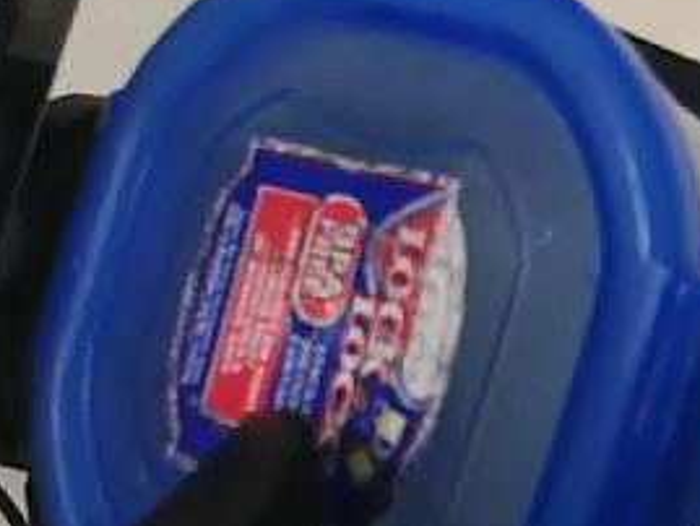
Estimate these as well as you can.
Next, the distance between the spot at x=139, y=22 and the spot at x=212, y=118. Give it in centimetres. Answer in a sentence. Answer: The straight-line distance between the spot at x=139, y=22 and the spot at x=212, y=118 is 26.3 centimetres.
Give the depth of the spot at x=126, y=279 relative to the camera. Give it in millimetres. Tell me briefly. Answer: The depth of the spot at x=126, y=279 is 124 millimetres.
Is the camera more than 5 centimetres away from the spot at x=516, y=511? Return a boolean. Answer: True
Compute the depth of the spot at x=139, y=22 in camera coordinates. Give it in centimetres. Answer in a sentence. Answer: The spot at x=139, y=22 appears at a camera distance of 37.4 centimetres.
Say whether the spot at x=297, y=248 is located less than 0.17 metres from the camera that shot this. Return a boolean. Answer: True
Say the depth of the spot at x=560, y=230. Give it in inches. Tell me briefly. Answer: The depth of the spot at x=560, y=230 is 4.0 inches.
